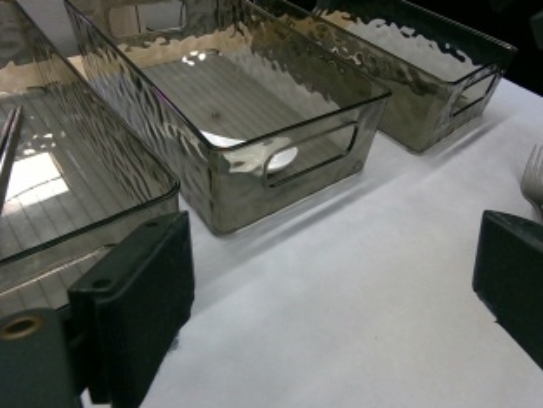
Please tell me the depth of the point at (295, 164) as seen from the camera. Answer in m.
~0.32m
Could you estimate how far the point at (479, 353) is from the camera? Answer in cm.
~21cm
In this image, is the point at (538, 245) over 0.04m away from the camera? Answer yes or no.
Yes
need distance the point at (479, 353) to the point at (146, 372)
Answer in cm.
~21cm
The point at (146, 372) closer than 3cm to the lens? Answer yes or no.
No
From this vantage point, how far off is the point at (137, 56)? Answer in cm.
~41cm
